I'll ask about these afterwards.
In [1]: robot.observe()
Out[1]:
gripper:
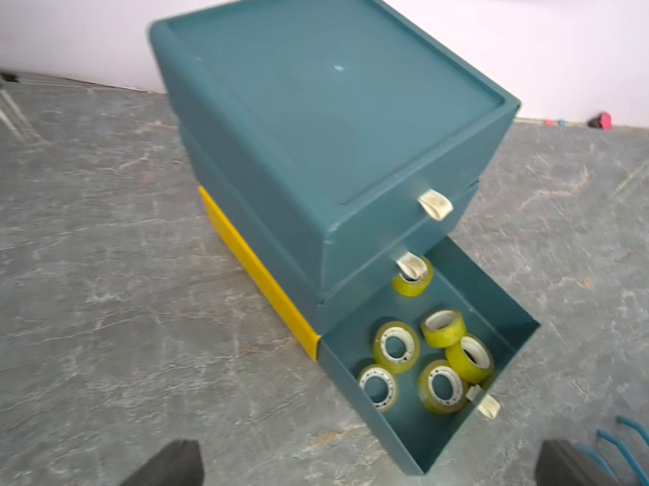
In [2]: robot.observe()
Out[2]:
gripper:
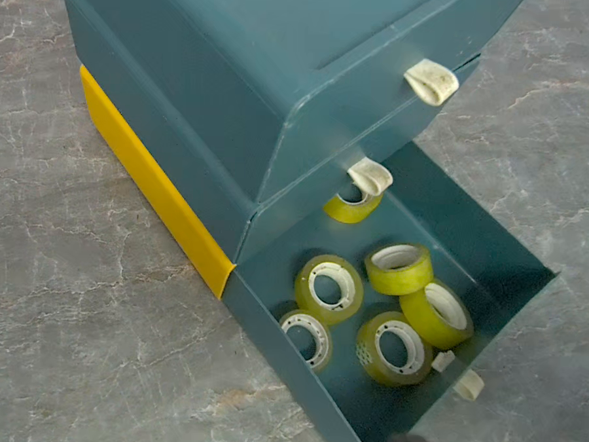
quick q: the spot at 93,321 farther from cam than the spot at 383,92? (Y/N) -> Y
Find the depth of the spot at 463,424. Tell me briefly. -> Estimated at 14.4 inches.
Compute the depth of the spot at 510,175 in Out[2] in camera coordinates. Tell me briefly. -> Roughly 18.9 inches from the viewpoint.
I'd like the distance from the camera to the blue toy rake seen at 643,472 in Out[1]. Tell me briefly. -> I'd say 11.9 inches.
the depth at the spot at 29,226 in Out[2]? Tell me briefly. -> Somewhere near 12.9 inches.
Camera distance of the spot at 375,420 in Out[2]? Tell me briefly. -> Roughly 13.6 inches.
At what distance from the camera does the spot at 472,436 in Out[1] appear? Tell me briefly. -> I'd say 13.2 inches.
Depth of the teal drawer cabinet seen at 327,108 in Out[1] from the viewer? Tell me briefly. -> The camera is 9.3 inches from the teal drawer cabinet seen at 327,108 in Out[1].
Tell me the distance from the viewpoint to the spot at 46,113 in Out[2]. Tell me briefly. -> About 14.8 inches from the camera.
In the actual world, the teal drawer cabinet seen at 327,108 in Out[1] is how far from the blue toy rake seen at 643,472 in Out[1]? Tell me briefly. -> They're about 16.5 inches apart.
